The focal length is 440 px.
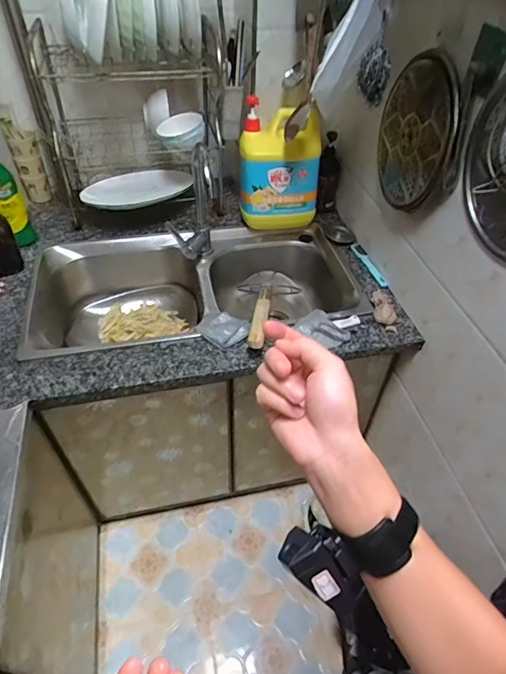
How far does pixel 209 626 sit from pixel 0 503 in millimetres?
818

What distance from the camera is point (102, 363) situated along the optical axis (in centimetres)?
86.9

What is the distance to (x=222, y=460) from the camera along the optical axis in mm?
1266

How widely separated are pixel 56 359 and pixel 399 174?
79.7 cm

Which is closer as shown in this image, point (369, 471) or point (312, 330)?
point (369, 471)

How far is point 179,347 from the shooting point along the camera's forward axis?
90.8 centimetres

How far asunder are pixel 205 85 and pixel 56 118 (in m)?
0.417

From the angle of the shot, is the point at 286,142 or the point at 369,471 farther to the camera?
the point at 286,142

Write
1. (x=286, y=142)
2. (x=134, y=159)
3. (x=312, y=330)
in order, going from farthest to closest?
(x=134, y=159) > (x=286, y=142) > (x=312, y=330)

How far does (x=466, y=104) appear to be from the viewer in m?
0.710

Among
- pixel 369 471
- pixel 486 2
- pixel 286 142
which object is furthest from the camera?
pixel 286 142

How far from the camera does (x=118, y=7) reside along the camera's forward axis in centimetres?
88.3

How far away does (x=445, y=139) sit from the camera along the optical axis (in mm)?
754

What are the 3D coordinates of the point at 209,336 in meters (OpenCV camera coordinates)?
(-0.092, -0.001, 0.920)

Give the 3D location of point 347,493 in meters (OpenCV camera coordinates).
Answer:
(0.069, 0.114, 0.318)

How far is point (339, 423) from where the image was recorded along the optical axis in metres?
0.317

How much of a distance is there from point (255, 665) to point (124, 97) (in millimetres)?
1608

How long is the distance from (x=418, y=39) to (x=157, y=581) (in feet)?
4.936

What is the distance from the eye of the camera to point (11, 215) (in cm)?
108.2

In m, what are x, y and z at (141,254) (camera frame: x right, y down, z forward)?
(-0.306, -0.227, 1.200)

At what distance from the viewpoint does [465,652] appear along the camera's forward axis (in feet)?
0.991

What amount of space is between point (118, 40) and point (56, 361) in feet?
2.287

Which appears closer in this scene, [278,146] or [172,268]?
[278,146]
